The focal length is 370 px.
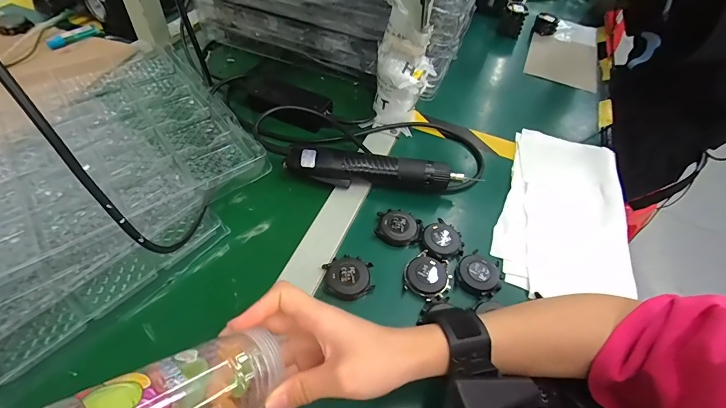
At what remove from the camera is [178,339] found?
0.345m

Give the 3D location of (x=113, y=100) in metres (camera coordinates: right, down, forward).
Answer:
(-0.324, -0.134, 0.477)

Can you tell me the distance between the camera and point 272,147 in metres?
0.459

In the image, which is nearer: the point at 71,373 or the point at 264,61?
the point at 71,373

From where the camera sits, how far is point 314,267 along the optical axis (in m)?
0.393

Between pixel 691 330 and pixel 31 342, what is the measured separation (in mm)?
527

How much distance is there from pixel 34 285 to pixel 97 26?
52.7 cm

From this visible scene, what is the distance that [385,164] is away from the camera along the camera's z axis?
1.448 ft

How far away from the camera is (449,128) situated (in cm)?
54.6

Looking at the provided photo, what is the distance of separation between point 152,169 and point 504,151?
0.454 meters

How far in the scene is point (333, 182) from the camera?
0.451 metres

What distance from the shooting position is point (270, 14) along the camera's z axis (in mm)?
592

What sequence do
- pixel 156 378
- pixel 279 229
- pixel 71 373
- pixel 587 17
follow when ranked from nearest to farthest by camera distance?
1. pixel 156 378
2. pixel 71 373
3. pixel 279 229
4. pixel 587 17

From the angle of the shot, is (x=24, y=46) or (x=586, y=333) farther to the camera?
(x=24, y=46)

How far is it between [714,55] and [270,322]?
0.690 m

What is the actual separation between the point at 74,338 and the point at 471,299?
0.370 m

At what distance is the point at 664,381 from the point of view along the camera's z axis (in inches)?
10.19

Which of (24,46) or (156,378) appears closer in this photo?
(156,378)

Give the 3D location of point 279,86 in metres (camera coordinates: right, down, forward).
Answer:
(-0.125, -0.175, 0.552)

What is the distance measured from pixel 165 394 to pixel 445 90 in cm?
104.4

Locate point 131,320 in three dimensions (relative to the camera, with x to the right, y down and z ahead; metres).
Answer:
(-0.216, 0.109, 0.344)

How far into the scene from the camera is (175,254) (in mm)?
389

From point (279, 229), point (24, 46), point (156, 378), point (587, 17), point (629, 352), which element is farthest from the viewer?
point (587, 17)
